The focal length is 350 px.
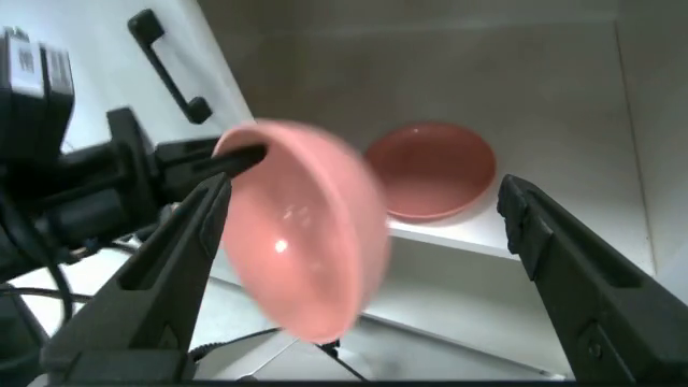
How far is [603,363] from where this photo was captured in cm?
7.2

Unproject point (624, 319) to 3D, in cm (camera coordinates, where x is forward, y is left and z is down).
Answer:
(6.6, -5.4, 2.4)

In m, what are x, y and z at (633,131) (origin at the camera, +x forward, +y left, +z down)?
(0.384, -0.323, -0.073)

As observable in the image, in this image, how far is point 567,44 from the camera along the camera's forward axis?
19.97 inches

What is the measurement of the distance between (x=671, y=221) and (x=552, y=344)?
0.32 metres

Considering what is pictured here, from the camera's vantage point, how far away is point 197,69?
0.978 feet

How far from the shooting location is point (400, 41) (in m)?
0.63

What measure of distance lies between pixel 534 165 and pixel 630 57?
7.90 inches

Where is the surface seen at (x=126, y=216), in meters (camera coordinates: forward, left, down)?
(0.226, 0.143, 0.013)

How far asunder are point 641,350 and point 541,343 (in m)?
0.56

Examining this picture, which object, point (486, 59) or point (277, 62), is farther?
point (277, 62)

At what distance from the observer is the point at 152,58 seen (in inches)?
11.24

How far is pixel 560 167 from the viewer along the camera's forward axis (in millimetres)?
382

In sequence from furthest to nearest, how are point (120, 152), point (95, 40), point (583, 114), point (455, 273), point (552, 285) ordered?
point (455, 273) > point (583, 114) > point (95, 40) > point (120, 152) > point (552, 285)

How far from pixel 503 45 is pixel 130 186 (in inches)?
21.88

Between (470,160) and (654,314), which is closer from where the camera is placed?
(654,314)

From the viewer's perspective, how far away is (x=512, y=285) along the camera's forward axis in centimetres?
58.1

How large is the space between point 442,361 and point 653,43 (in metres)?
0.57

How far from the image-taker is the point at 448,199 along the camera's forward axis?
37.9 cm

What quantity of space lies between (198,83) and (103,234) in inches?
6.00

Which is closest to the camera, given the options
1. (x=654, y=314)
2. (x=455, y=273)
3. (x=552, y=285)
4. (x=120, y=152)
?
(x=654, y=314)

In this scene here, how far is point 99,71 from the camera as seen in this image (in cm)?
34.0

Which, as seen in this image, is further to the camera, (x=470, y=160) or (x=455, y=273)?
(x=455, y=273)
